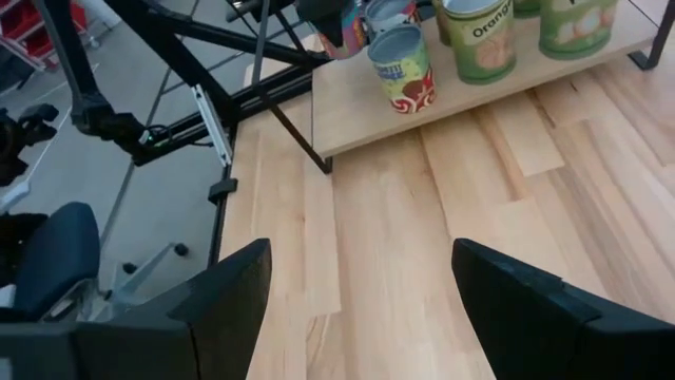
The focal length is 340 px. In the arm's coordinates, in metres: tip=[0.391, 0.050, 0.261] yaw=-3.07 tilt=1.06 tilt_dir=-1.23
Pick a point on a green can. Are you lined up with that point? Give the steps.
Green can: pixel (575, 33)
Where the gripper would land if lowered straight down: (476, 377)
Error right in the image ~ 0.180 m
Error up in the image ~ 0.292 m
Image right, in the arm's axes = (cos(yaw), sin(yaw)) = (cos(-3.07), sin(-3.07)) = (-0.997, -0.072)
Image up, in the arm's axes = (-sin(yaw), cos(yaw)) = (0.072, -0.997)
Move = error right * image right + error up * image up = 0.180 * (-0.997, -0.072) + 0.292 * (0.072, -0.997) = (-0.158, -0.304) m
New position = tip + move = (0.391, 0.050) + (-0.158, -0.304) = (0.233, -0.254) m
Length of the move = sqrt((-0.158)**2 + (-0.304)**2) = 0.343 m
Lined up (within 0.02 m)? 0.343 >= 0.02, so no
